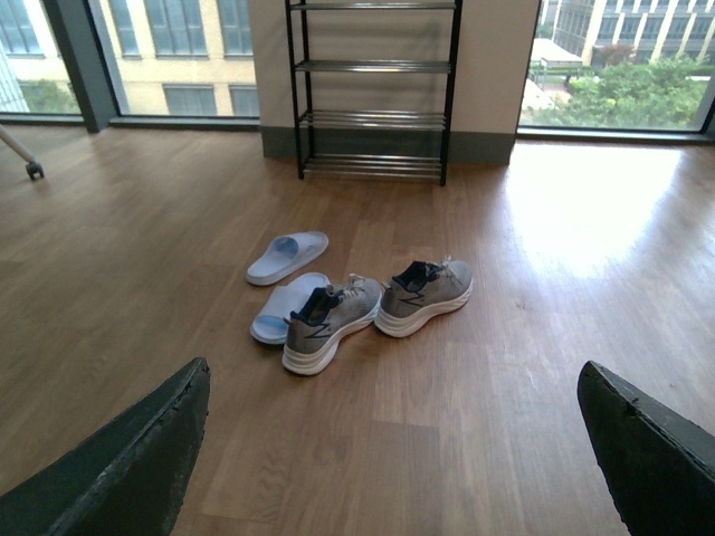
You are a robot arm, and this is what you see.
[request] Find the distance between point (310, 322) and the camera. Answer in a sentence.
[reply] It's 30.9 in away.
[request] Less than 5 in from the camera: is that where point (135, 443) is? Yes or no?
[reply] yes
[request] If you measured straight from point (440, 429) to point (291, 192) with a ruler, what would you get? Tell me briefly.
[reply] Straight line: 39.3 in.
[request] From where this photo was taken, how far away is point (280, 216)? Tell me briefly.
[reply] 52.1 in.
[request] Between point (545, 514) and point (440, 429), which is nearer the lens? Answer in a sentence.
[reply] Point (545, 514) is closer to the camera.
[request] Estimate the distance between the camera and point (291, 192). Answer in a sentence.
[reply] I'd estimate 57.8 in.
